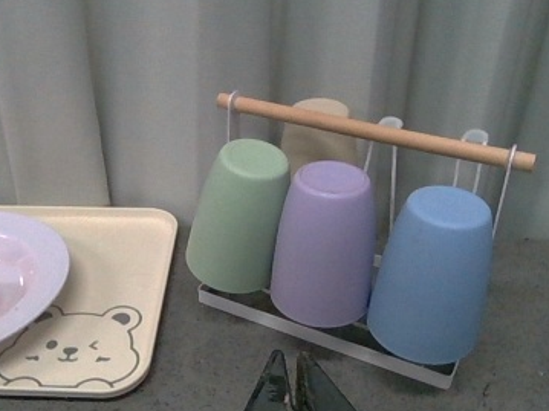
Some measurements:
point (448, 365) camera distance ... 482 mm
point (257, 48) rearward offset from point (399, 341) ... 168 mm
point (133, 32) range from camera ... 579 mm
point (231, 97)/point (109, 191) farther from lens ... point (109, 191)
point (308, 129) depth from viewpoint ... 531 mm
